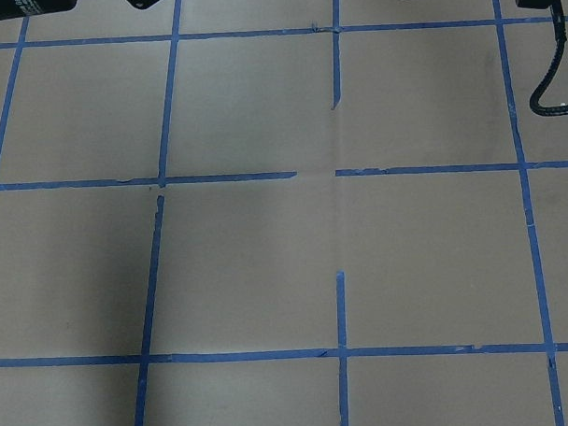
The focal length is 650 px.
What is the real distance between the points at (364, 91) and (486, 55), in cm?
18.5
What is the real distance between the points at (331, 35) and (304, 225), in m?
0.31
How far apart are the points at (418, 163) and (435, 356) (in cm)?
25.8
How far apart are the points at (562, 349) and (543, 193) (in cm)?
20.2
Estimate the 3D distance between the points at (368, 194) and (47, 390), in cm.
46.4
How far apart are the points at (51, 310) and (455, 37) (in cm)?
67.0
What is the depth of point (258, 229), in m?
0.86
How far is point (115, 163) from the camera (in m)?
0.91
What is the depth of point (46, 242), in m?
0.86
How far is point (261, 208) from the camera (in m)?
0.87
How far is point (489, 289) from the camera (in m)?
0.81
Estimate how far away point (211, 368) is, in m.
0.79
